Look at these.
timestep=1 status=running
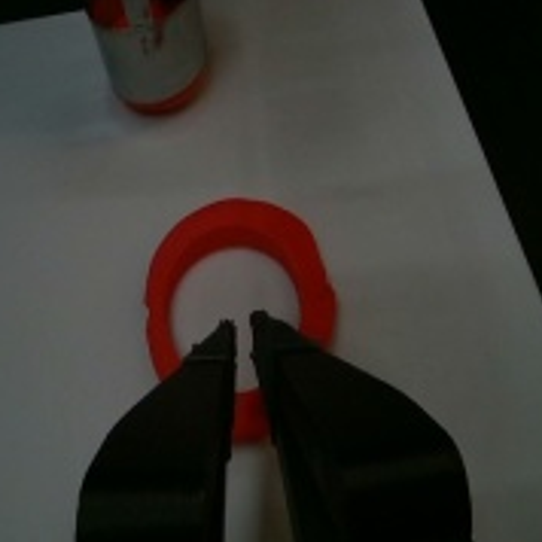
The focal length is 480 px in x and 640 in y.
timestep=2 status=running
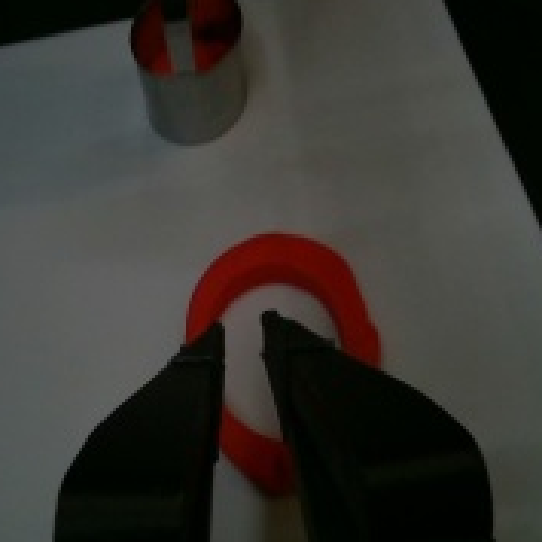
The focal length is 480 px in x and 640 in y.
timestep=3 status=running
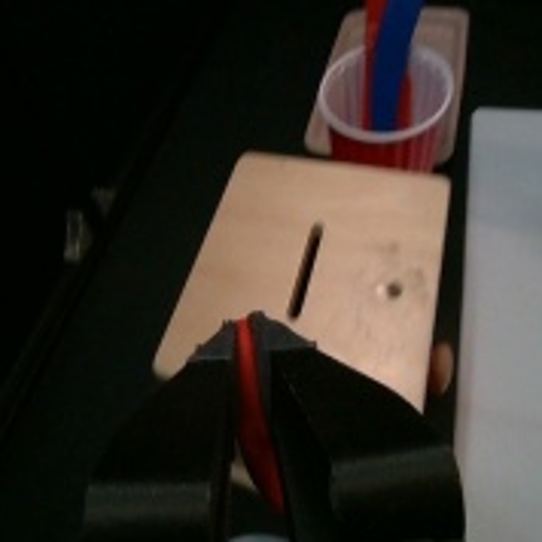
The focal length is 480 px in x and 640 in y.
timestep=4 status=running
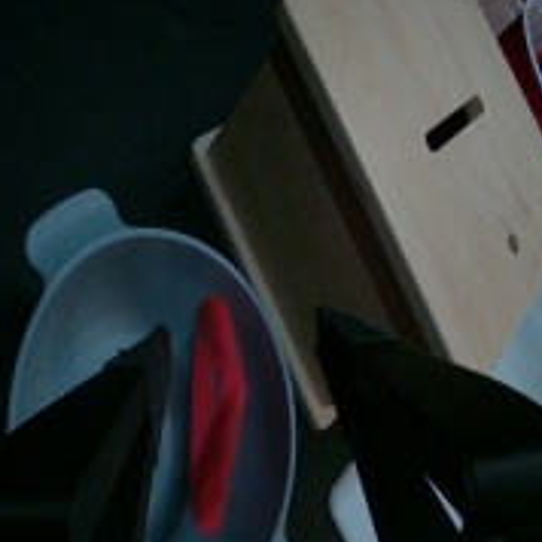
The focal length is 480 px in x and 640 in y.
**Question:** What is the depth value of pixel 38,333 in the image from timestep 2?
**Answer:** Close to 19.6 centimetres.

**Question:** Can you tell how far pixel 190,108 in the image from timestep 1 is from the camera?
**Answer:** Approximately 23.6 centimetres.

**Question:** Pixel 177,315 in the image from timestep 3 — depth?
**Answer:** Approximately 31.5 centimetres.

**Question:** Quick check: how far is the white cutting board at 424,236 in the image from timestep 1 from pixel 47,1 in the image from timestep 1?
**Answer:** About 24.7 centimetres.

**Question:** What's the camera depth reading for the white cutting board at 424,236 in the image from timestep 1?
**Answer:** The white cutting board at 424,236 in the image from timestep 1 sits about 19.7 centimetres away.

